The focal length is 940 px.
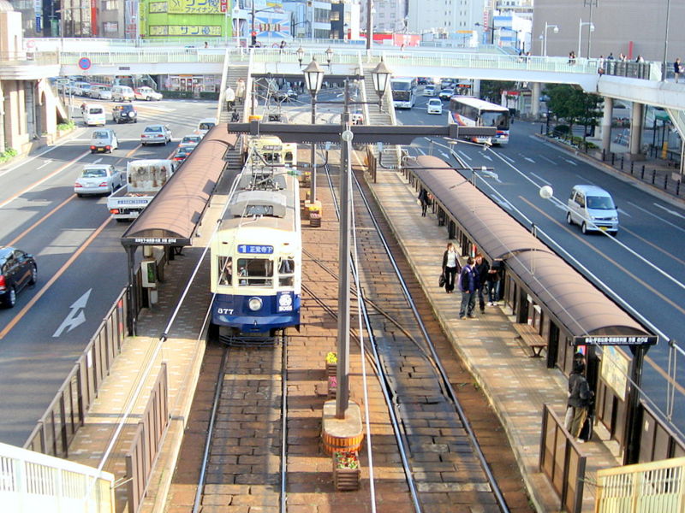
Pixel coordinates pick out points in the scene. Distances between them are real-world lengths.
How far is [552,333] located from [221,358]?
7.55 m

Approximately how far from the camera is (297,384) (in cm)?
2027

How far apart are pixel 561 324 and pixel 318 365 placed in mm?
6442

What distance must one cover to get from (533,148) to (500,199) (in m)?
22.3

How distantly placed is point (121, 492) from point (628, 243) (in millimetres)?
26138

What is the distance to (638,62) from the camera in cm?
5416

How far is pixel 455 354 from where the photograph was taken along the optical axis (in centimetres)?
2227

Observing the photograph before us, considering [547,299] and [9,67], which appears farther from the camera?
[9,67]

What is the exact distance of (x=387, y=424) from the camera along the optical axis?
1820 cm

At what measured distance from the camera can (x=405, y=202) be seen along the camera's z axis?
1647 inches

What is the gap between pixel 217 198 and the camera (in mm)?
41094

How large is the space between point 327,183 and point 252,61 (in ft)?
50.6

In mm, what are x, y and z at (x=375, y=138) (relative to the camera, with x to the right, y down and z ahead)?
(601, -2162, 17125)

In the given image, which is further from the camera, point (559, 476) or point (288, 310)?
point (288, 310)

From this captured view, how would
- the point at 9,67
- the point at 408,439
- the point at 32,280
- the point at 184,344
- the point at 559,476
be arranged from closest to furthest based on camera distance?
the point at 559,476 → the point at 408,439 → the point at 184,344 → the point at 32,280 → the point at 9,67

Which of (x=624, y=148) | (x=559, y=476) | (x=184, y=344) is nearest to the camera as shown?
(x=559, y=476)

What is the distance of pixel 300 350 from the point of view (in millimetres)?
22562

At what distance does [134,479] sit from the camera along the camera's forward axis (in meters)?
13.2

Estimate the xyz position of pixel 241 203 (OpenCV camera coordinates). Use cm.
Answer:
(-250, -130, 2317)

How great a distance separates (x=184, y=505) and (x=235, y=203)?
10.1 metres

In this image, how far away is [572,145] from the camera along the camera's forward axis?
63281mm

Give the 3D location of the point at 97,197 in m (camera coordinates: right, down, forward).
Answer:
(-11.12, -2.66, 42.56)

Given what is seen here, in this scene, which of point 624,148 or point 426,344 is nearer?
point 426,344
